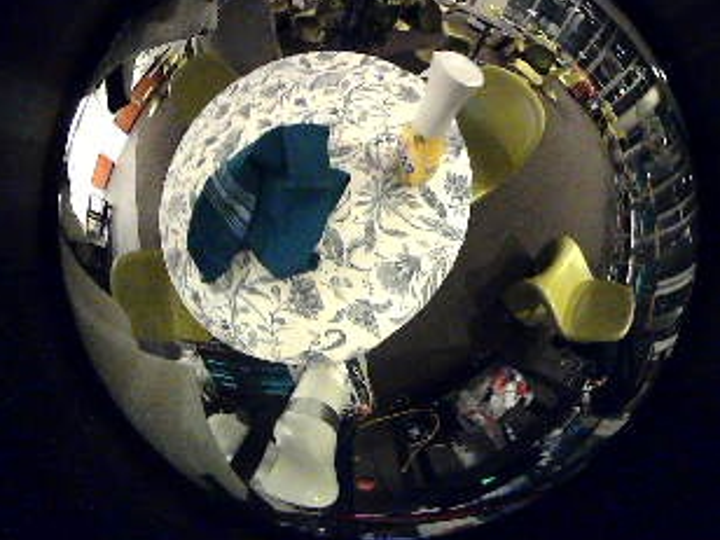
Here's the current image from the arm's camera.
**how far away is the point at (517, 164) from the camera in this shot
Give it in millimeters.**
That's 434 mm.

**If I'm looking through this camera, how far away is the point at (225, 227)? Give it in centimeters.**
The point at (225, 227) sits about 26.7 cm away.

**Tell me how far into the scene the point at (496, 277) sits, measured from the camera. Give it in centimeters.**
The depth is 113.0 cm.

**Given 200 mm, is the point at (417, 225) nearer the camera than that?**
no

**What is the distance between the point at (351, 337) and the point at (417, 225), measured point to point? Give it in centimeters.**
About 25.4 cm apart.

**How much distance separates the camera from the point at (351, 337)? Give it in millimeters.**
347 mm from the camera.

